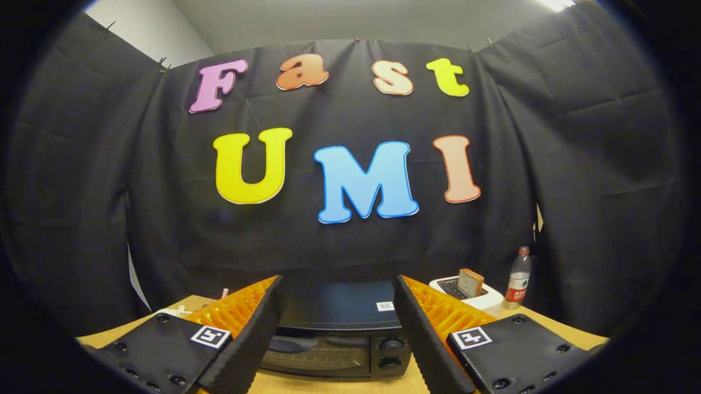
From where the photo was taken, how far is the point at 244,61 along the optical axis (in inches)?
37.87

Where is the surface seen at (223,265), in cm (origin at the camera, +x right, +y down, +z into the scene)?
(-49.4, 31.4, 77.4)

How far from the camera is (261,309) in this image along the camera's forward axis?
3.76 inches

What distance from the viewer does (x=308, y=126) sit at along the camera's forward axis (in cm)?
87.1

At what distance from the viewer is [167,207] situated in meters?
0.794

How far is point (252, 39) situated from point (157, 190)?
2.646m

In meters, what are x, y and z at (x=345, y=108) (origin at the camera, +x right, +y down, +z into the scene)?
(-0.021, -0.415, 0.884)

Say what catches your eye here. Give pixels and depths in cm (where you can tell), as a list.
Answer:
- bottle [517, 278]: 46.0 cm
- black toaster oven [338, 336]: 29.5 cm
- white toaster [489, 301]

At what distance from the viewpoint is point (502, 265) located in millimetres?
756

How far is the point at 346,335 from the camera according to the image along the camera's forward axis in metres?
0.295

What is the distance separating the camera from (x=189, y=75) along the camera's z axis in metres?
0.938

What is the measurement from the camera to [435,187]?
827mm

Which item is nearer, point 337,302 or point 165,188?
point 337,302

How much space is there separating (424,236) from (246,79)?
3.783 feet

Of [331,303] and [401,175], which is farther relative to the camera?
[401,175]

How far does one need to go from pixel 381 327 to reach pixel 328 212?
55.2 centimetres

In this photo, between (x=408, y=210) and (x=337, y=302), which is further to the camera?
(x=408, y=210)

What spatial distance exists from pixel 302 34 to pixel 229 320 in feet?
10.011
